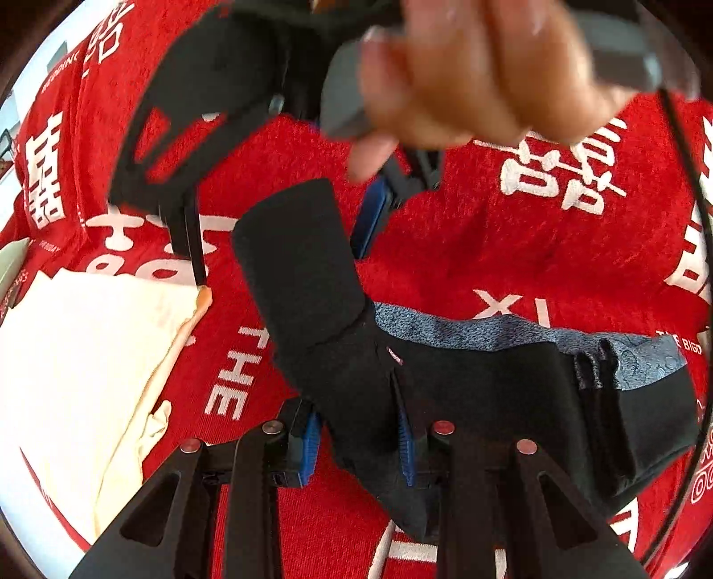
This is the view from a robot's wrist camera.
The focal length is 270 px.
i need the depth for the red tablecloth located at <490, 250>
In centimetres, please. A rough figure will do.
Somewhere near 29 centimetres.

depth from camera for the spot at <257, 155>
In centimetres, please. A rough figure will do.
Looks like 26 centimetres.

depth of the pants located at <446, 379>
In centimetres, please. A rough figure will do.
Depth: 22 centimetres.

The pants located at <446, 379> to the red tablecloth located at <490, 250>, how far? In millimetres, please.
Approximately 162 millimetres.

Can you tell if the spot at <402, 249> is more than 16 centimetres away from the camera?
yes

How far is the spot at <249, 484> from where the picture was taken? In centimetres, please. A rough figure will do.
It's 5 centimetres away.

